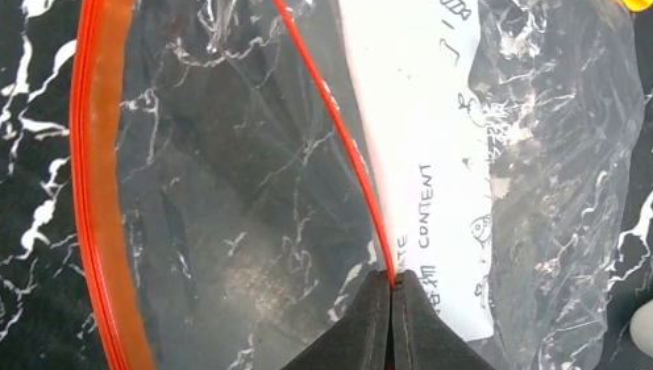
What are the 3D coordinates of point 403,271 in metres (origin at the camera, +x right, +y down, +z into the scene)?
(0.019, 0.021, 0.138)

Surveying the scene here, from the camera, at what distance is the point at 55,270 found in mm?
327

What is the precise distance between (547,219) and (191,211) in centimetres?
20.2

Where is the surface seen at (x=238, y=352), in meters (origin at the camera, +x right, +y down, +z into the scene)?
(-0.049, 0.096, 0.331)

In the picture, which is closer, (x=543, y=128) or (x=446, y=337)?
(x=446, y=337)

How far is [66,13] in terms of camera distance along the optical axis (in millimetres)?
319

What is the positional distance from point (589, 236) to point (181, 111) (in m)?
0.246

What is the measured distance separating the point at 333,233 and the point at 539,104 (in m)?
0.140

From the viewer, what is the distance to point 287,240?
0.327 metres

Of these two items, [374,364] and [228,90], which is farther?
[228,90]

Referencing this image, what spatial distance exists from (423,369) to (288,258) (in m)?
0.250

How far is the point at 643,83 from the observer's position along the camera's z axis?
32.4cm

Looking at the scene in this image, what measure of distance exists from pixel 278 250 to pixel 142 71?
121 mm

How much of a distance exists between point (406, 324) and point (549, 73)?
0.856 feet

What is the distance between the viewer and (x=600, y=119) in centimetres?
32.2

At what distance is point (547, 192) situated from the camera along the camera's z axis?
1.050ft

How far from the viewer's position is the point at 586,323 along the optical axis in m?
0.328

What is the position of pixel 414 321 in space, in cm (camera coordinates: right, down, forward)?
(1.6, 2.5, 10.3)

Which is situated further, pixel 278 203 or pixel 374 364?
pixel 278 203

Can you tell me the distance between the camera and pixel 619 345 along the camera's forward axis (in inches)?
13.14

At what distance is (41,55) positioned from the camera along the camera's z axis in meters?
0.320
